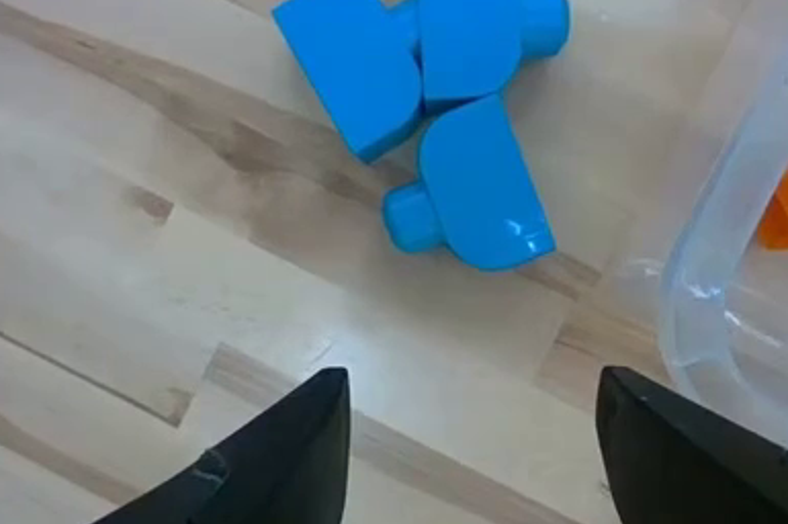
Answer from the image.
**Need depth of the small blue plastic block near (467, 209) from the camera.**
roughly 25.3 centimeters

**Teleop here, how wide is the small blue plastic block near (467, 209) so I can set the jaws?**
roughly 5.7 centimeters

